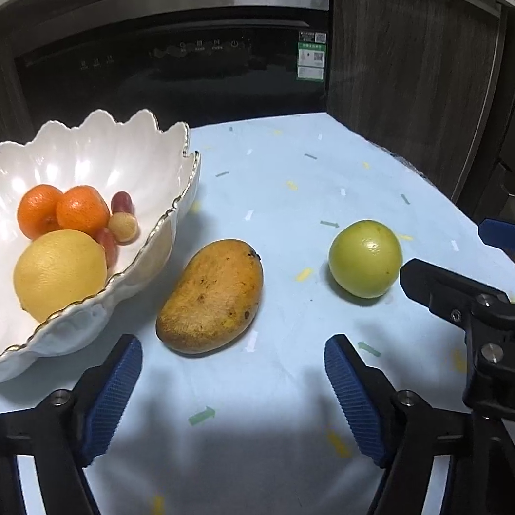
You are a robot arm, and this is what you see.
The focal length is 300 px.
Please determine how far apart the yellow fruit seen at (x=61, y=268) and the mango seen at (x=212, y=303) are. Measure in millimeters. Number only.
84

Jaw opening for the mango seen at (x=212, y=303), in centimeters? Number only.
4.6

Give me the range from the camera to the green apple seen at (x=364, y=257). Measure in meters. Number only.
0.159

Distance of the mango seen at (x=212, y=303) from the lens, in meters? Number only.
0.153

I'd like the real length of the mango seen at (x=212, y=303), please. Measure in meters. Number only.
0.072

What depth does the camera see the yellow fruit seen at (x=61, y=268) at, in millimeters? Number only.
141

